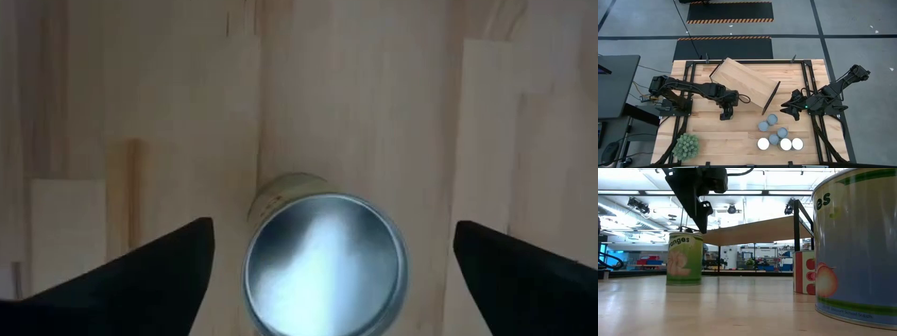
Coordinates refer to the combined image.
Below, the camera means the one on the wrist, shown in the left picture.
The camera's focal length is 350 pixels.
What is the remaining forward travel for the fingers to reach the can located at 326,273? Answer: 0.5 inches.
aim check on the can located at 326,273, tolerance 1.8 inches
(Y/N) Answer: Y.
